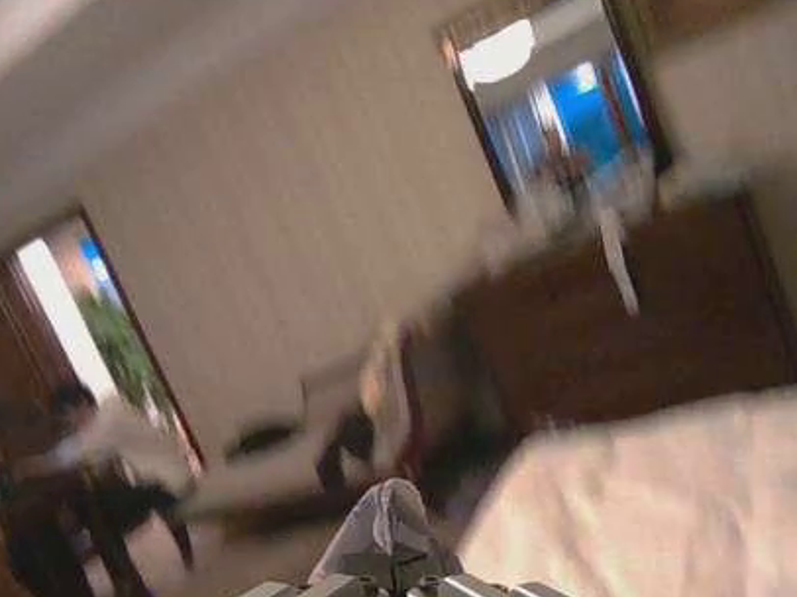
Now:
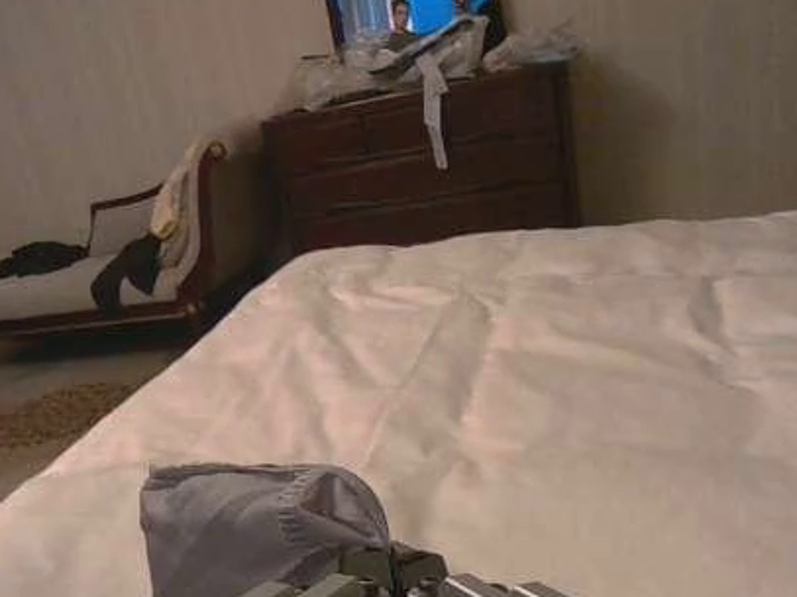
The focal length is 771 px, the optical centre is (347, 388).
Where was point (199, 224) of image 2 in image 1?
[406, 395]
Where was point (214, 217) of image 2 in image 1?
[420, 387]
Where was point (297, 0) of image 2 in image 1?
[464, 174]
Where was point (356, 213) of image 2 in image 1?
[554, 361]
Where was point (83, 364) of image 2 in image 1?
[314, 534]
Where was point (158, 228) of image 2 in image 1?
[369, 406]
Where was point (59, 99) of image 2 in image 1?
[264, 296]
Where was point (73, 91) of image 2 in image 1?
[275, 288]
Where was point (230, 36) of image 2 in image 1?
[407, 216]
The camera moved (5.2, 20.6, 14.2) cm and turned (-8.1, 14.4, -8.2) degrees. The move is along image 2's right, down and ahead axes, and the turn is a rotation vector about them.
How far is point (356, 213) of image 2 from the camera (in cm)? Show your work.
Same point in image 1: (554, 361)
Lens distortion: small
With the camera's turn undone = (554, 361) rotated by (8.1, -14.4, 8.2) degrees = (367, 269)
Shift in y = 269 − 213 = 56 px
Pixels from centre = 269 − 388 = -119 px
Depth = (focal length × move down − pixels from centre × move ahead) / shift = (771 × 20.6 − (-119) × 14.2) / 56 = (15882.6 − (-1689.8)) / 56 = 17572.4 / 56 = 313.8 cm
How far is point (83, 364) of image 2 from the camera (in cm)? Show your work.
Same point in image 1: (314, 534)
Lens distortion: small
With the camera's turn undone = (314, 534) rotated by (8.1, -14.4, 8.2) degrees = (102, 407)
Shift in y = 407 − 364 = 43 px
Pixels from centre = 407 − 388 = 19 px
Depth = (focal length × move down − pixels from centre × move ahead) / shift = (771 × 20.6 − 19 × 14.2) / 43 = (15882.6 − 269.8) / 43 = 15612.8 / 43 = 363.1 cm
